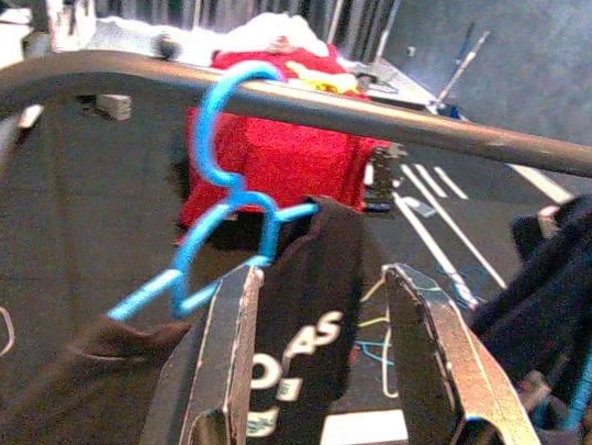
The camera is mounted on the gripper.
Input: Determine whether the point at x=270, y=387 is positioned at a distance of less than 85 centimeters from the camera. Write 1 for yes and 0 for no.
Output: 1
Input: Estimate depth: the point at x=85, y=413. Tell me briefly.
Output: It's 19.1 centimeters away.
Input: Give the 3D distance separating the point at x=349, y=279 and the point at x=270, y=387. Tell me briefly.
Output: Estimated: 11.0 centimeters.
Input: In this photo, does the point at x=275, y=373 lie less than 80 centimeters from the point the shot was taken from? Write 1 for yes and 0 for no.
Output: 1
